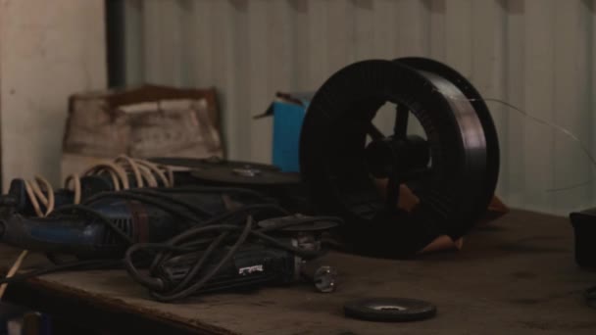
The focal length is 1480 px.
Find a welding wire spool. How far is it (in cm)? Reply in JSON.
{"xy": [433, 156], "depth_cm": 210.8}
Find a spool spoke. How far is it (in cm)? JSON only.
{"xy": [392, 193], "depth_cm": 216.2}
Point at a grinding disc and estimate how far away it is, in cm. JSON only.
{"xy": [210, 163], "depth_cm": 255.5}
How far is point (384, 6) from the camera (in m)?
2.817
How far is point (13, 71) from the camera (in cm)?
307.9
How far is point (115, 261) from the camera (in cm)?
209.4
